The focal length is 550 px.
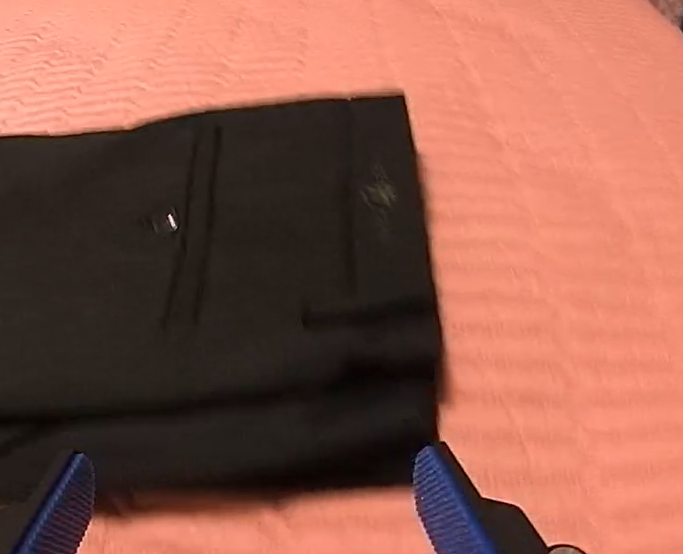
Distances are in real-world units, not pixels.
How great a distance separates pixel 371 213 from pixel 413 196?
0.026m

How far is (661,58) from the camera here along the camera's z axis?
0.452 m

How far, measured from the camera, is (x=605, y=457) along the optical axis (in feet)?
0.690

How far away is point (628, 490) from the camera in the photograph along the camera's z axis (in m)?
0.199

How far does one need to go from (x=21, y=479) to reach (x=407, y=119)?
0.291m

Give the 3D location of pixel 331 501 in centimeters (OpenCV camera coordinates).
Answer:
(-0.2, 8.7, 20.3)

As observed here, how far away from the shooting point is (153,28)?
503mm

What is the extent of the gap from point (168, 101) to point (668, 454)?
0.401 m

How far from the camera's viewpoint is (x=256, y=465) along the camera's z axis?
0.203m

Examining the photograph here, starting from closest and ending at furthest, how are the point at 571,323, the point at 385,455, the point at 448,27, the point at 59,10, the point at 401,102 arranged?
the point at 385,455
the point at 571,323
the point at 401,102
the point at 448,27
the point at 59,10

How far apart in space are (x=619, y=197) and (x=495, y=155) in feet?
0.280

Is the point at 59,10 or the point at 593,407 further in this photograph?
the point at 59,10

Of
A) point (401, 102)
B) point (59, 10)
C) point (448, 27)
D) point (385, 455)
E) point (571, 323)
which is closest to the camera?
point (385, 455)

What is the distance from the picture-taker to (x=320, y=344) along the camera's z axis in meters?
0.235

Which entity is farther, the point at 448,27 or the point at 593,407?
the point at 448,27

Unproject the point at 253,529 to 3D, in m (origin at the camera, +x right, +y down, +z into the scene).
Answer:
(-0.032, 0.098, 0.196)

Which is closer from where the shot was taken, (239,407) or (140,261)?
(239,407)

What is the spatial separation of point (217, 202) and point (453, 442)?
0.565ft

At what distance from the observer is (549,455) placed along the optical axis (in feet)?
0.698

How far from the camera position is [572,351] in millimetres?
246

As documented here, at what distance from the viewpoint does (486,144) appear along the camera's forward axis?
1.143 ft

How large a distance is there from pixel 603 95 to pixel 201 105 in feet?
1.047

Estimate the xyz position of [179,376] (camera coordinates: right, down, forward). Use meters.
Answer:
(-0.069, 0.043, 0.226)
